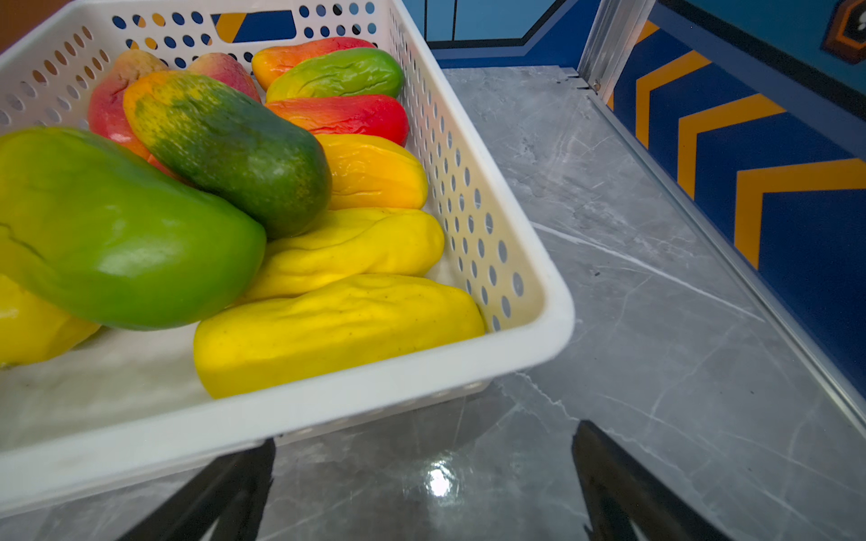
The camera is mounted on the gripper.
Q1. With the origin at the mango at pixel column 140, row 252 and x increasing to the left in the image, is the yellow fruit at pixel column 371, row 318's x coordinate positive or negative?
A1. negative

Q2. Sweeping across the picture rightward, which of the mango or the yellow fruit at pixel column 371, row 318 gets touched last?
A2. the yellow fruit

